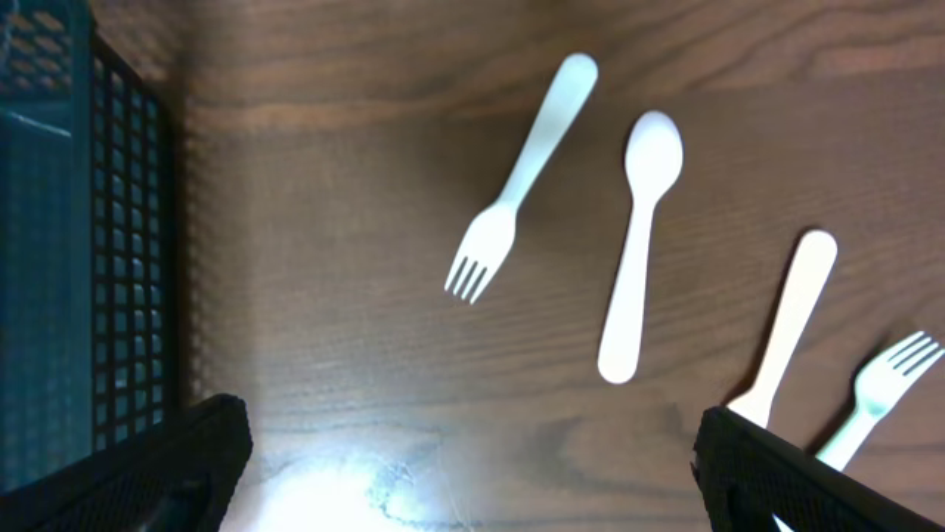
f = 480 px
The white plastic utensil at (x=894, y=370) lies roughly 0.309 m from the fingertips.
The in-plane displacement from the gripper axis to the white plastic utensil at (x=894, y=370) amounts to 0.247 m to the right and 0.100 m down.
